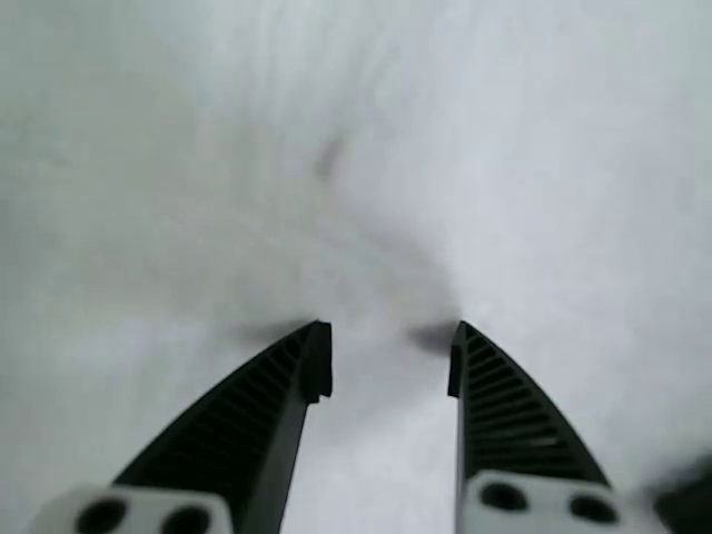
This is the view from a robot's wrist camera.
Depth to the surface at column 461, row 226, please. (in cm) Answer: 11.3 centimeters
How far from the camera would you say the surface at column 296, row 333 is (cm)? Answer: 11.5 centimeters
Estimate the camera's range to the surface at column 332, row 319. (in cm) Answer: 11.9 centimeters
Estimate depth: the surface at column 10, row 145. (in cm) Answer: 10.9 centimeters
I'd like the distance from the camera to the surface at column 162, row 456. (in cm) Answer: 8.6 centimeters
